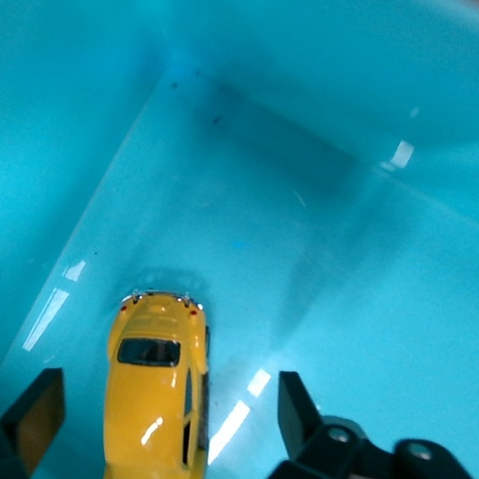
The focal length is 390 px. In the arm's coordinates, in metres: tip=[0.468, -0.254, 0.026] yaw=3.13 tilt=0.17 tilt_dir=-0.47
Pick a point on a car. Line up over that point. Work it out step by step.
Car: at (156, 399)
Where the gripper would land: (174, 381)
Error right in the picture ≈ -0.005 m
Error up in the picture ≈ -0.002 m
Picture right, in the arm's axes = (cos(yaw), sin(yaw)) = (cos(3.13), sin(3.13)) = (-1.000, 0.012)
Picture up, in the arm's axes = (-sin(yaw), cos(yaw)) = (-0.012, -1.000)
Move = error right * picture right + error up * picture up = -0.005 * (-1.000, 0.012) + (-0.002) * (-0.012, -1.000) = (0.005, 0.002) m
New position = tip + move = (0.468, -0.254) + (0.005, 0.002) = (0.473, -0.252) m
Length of the move = sqrt(0.005^2 + 0.002^2) = 0.005 m
Lined up already (within 0.02 m)? 0.005 < 0.02, so yes
